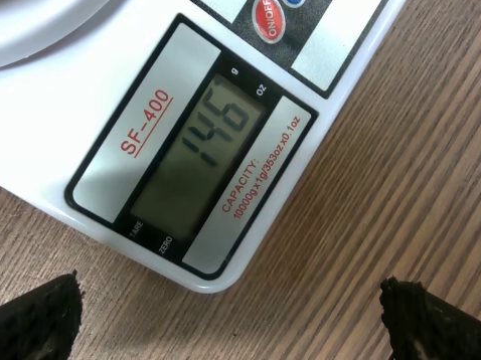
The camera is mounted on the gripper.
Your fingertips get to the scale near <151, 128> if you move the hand 27 millimetres left, 42 millimetres up and 27 millimetres forward.
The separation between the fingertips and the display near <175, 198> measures 35 millimetres.
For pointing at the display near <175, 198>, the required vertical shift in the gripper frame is up.
